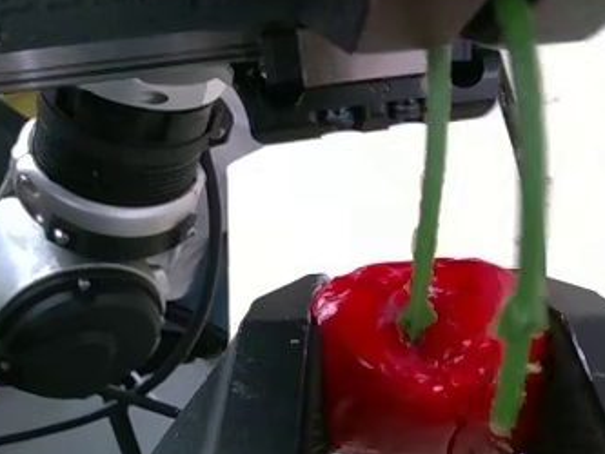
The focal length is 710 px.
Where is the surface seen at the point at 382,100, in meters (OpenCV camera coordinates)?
(0.013, -0.021, 0.115)

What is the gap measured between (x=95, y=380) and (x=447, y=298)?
0.224 metres

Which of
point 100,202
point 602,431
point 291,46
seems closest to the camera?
point 602,431

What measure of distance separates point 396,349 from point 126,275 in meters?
0.198

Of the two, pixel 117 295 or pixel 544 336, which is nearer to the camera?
pixel 544 336

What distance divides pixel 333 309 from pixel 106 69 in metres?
0.058

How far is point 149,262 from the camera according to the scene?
266 millimetres

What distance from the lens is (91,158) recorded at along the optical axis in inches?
9.28

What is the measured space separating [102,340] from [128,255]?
0.034m

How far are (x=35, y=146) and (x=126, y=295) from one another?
6.0cm

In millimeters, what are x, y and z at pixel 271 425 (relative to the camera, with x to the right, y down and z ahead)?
(-3, 18, 63)

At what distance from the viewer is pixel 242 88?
0.118 m

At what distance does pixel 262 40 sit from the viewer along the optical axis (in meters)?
0.108

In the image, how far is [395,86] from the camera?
11.5 centimetres

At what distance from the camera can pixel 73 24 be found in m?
0.106

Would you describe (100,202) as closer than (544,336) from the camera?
No

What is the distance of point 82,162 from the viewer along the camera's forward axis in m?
0.237

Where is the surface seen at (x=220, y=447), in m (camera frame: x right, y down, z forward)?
(-0.007, 0.019, 0.062)

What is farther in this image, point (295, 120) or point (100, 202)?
point (100, 202)

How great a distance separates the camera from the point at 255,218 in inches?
23.97

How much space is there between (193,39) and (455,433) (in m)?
0.068

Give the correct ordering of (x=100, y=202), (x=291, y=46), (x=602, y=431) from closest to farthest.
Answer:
(x=602, y=431) → (x=291, y=46) → (x=100, y=202)

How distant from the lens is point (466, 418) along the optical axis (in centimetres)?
7.2
